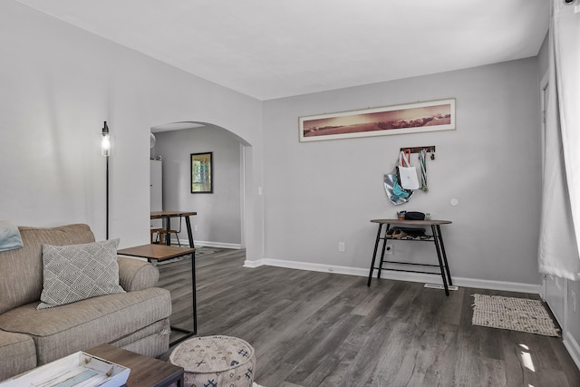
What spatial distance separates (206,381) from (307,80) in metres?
3.76

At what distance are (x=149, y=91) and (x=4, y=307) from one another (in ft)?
7.58

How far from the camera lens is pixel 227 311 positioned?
3398 millimetres

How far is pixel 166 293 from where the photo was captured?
247cm

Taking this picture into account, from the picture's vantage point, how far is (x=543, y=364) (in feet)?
7.66

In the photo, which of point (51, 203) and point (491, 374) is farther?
point (51, 203)

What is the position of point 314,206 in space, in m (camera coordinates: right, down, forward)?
(0.36, 0.18, 5.12)

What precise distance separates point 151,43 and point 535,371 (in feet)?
13.0

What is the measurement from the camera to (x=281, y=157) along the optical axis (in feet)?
17.6

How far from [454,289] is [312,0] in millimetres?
3328

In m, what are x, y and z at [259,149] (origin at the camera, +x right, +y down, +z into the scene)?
(-0.46, -0.68, 5.48)

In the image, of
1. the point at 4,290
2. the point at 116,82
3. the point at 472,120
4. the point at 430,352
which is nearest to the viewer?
the point at 4,290

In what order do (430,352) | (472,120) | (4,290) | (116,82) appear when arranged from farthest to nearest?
(472,120) > (116,82) > (430,352) > (4,290)

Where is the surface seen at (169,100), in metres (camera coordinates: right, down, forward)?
(-1.29, -1.00, 3.86)

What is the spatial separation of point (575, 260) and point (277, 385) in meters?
1.83

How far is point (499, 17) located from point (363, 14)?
1.15 meters

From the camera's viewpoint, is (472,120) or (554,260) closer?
(554,260)

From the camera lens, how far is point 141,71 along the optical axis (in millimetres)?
3574

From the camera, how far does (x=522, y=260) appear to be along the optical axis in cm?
393

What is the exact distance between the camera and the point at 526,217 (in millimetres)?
3912

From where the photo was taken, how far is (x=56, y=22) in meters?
2.88

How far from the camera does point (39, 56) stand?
275 cm

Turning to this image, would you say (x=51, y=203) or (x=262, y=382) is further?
(x=51, y=203)
